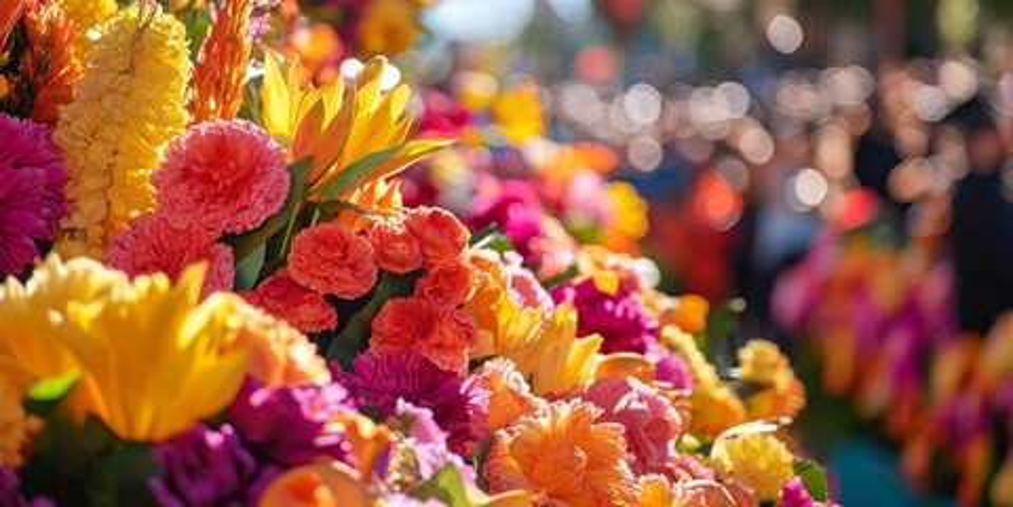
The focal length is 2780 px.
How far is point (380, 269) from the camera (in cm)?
142.0
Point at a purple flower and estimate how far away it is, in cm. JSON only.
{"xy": [423, 393], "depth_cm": 135.4}
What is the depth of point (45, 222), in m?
1.404
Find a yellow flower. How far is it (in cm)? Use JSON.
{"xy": [342, 132], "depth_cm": 143.4}
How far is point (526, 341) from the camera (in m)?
1.477
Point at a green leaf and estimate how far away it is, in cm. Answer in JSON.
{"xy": [277, 218], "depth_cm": 141.7}
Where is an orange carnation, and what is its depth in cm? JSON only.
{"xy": [425, 332], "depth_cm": 139.1}
